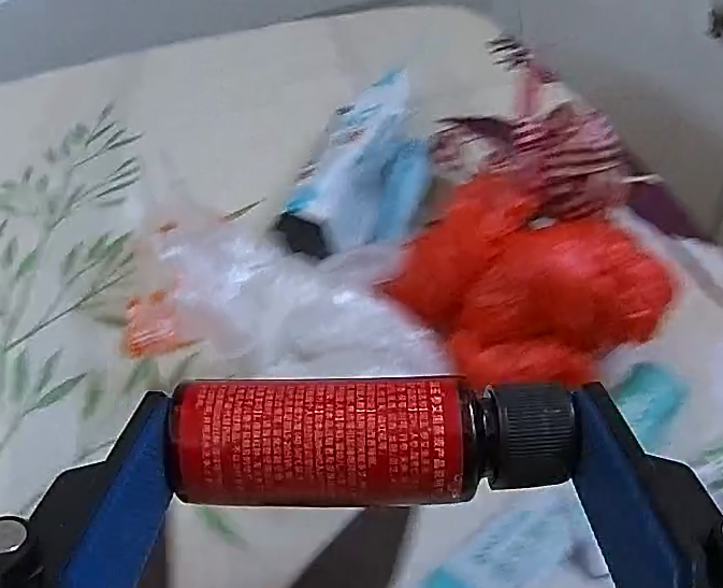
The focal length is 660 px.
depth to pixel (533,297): 172 mm
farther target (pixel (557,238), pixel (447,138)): Pixel (447,138)
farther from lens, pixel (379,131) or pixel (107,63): Pixel (107,63)
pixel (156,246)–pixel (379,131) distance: 100 mm
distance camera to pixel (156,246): 212 mm
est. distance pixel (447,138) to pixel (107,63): 258 mm
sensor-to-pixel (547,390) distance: 112 mm
